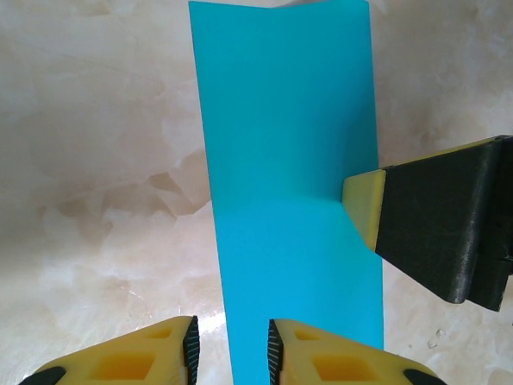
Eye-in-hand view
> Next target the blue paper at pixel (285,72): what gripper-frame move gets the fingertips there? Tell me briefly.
Approximately 0.025 metres right, 0.060 metres up and 0.110 metres forward.
